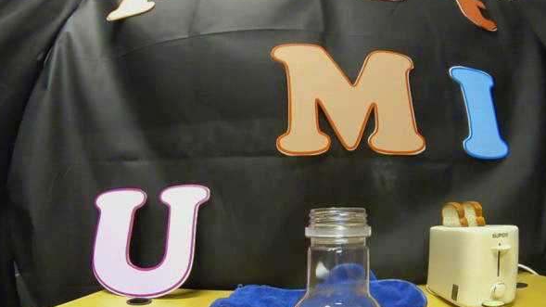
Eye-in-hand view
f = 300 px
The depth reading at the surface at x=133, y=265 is 53.4 cm.
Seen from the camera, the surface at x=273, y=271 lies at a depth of 58.1 cm.
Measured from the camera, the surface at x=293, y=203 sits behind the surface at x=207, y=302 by 14.0 cm.
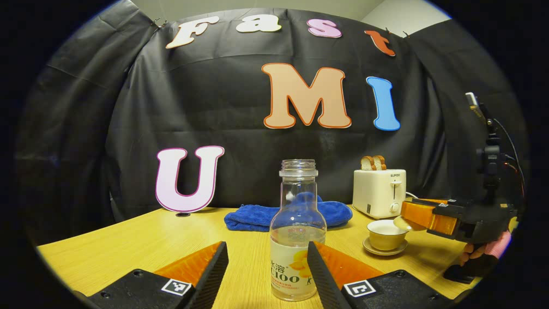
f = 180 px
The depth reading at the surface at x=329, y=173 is 63.6 cm.
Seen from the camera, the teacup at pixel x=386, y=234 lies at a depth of 20.5 cm.
